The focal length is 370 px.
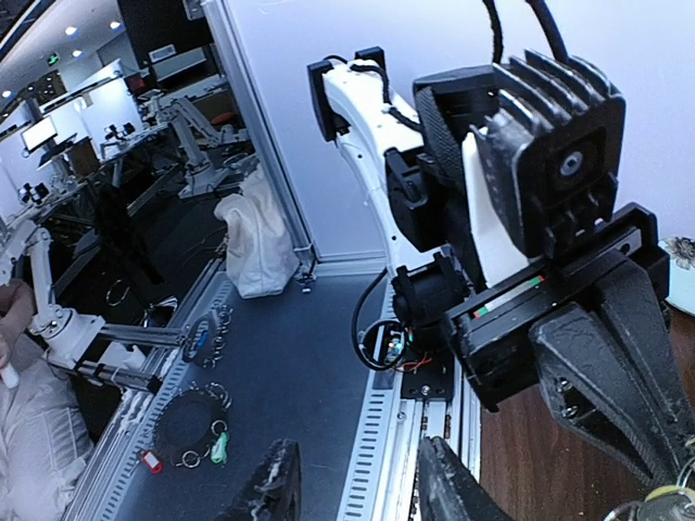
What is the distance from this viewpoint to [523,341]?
0.380ft

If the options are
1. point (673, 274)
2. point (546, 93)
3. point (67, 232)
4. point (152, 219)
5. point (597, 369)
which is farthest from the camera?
point (152, 219)

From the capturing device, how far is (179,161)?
3790 millimetres

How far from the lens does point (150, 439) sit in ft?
1.58

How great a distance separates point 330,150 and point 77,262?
3049 mm

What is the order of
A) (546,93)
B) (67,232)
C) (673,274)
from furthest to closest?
(67,232), (673,274), (546,93)

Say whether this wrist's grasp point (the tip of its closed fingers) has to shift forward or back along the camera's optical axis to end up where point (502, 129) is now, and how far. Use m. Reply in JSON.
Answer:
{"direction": "back", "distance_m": 0.023}

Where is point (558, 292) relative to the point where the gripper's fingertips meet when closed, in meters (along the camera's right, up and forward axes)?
(0.069, 0.043, 0.021)

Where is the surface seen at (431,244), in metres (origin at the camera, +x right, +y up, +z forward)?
(0.055, 0.009, 0.251)

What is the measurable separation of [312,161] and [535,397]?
499 millimetres

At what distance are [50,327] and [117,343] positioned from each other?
16.9 cm

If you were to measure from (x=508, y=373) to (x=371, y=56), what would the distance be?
36.5 centimetres

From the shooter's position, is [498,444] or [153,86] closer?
[498,444]

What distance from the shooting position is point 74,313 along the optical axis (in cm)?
67.6

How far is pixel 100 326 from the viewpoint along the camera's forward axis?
2.324 ft

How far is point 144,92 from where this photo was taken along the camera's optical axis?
11.264 feet

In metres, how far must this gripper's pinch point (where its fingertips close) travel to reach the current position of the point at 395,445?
0.36

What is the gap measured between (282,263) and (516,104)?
0.63 m

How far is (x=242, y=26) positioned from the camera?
1.574 feet

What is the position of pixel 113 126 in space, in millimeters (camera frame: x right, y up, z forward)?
(-2400, 1316, 3011)

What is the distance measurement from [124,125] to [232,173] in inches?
117.18

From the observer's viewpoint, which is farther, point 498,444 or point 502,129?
point 498,444

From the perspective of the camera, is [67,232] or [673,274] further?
[67,232]

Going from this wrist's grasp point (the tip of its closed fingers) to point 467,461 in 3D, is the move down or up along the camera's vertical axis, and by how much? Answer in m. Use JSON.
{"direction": "down", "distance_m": 0.181}

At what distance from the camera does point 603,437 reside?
10.4 cm

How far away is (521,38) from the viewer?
1.388 feet

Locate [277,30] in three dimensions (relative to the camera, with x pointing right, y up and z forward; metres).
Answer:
(-0.113, 0.342, 0.477)
